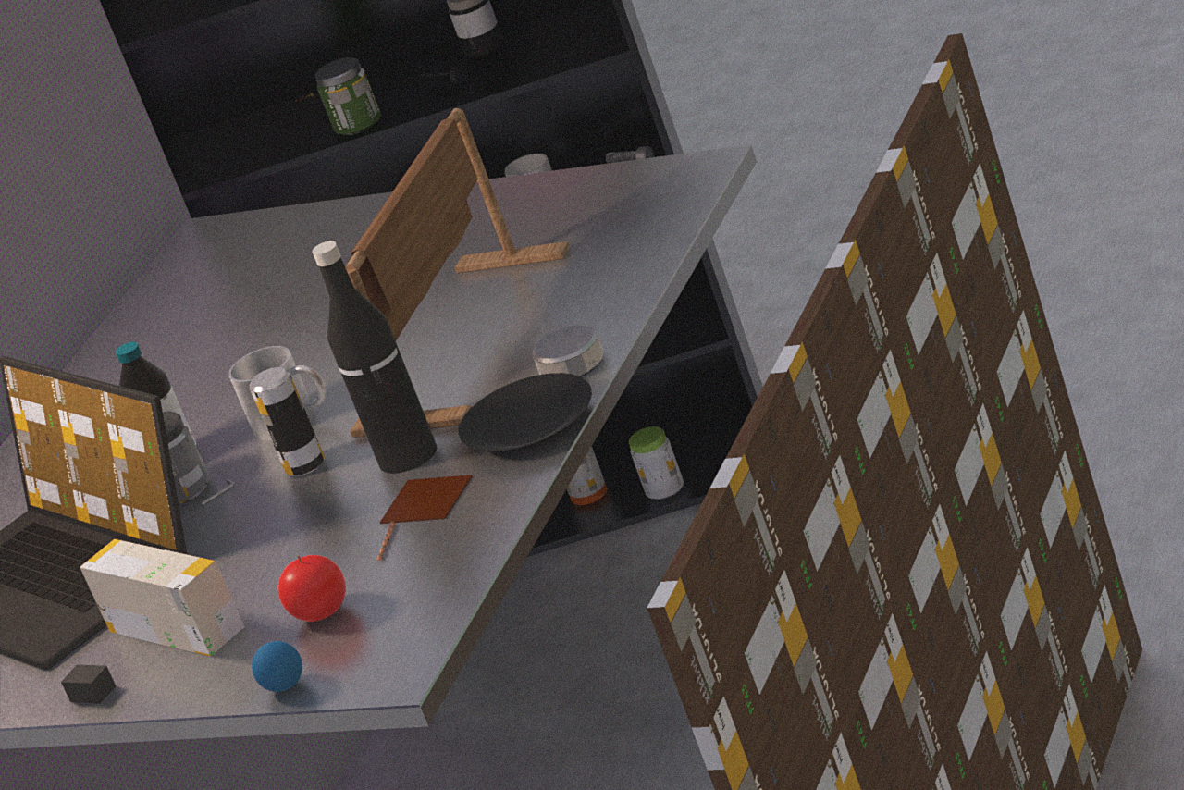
- Which is farther out, point (x=622, y=785) or the plate seen at (x=524, y=412)?
Options: point (x=622, y=785) | the plate seen at (x=524, y=412)
- point (x=622, y=785)
- Which one's nearer, the block seen at (x=88, y=684) or point (x=880, y=104)?
Options: the block seen at (x=88, y=684) | point (x=880, y=104)
- the block seen at (x=88, y=684)
- Tell me if point (x=1103, y=785) is farther away than point (x=503, y=168).
Options: No | Yes
- No
- How far does the can seen at (x=287, y=422) lie from the point of view of this shot?
Options: 14.0 feet | 9.4 feet | 30.7 feet | 20.7 feet
- 14.0 feet
- Estimate the camera's range to point (x=90, y=449).
Options: 14.0 feet | 8.0 feet | 24.6 feet
- 14.0 feet
- Estimate the real-world distance between point (x=1103, y=785) and the can seen at (x=287, y=422).
Options: 4.2 feet | 2.6 feet
- 4.2 feet
- In the actual world, the plate seen at (x=524, y=412) is how far from the block seen at (x=88, y=684)?
Options: 2.1 feet | 3.9 feet
- 2.1 feet
- Quick one: depth of point (x=369, y=373)?
Options: 22.8 feet | 13.6 feet
- 13.6 feet
